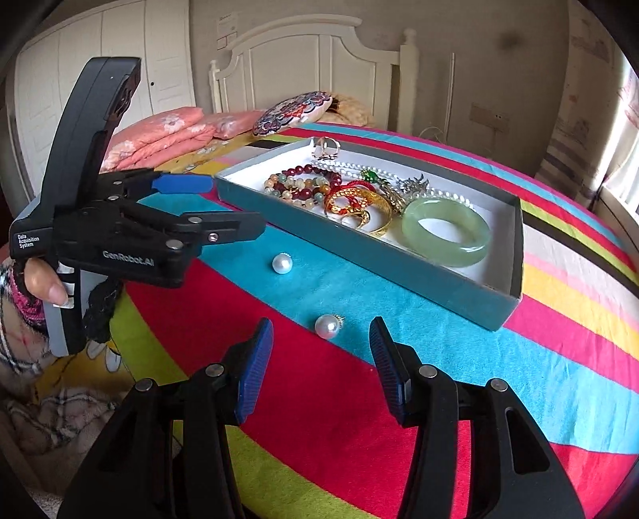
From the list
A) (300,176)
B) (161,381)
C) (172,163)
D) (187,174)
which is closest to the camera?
(161,381)

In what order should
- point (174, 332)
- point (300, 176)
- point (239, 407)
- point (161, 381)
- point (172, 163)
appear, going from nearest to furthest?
point (239, 407), point (161, 381), point (174, 332), point (300, 176), point (172, 163)

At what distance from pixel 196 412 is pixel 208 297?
109 mm

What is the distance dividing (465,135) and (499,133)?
6.33 inches

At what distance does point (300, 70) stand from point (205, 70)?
39.98 inches

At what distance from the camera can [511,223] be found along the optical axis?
0.613 feet

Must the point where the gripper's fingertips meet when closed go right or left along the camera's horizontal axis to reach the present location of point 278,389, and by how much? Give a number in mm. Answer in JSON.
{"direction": "left", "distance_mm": 22}

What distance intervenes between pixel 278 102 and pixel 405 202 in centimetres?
140.8

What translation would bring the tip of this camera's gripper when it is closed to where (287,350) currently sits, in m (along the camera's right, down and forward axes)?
(-0.019, 0.009, -0.004)

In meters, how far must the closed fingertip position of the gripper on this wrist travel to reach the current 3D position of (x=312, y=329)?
0.008

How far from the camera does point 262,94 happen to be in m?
1.247

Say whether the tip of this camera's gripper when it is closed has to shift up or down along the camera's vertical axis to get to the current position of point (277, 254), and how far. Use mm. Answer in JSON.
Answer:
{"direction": "up", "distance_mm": 45}

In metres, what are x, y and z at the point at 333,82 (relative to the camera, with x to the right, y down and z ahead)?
(0.061, -0.915, 0.988)

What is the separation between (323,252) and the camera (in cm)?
18.1

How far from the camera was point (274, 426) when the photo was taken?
0.313 feet

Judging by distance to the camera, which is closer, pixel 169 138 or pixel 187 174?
pixel 187 174

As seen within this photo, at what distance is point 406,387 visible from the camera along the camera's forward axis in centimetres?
7.0

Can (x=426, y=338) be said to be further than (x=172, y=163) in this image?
No

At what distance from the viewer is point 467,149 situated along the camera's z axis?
86.1 cm

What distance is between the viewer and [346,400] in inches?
4.12

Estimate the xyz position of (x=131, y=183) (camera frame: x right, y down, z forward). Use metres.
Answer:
(-0.141, -0.061, 0.135)

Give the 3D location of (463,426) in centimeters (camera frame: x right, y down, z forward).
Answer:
(6.9, 7.9, 8.6)

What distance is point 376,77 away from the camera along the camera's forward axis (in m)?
0.869

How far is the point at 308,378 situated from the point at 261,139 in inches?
18.43

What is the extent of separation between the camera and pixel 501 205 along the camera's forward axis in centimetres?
20.7

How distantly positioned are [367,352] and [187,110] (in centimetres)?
140.0

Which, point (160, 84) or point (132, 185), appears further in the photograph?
point (160, 84)
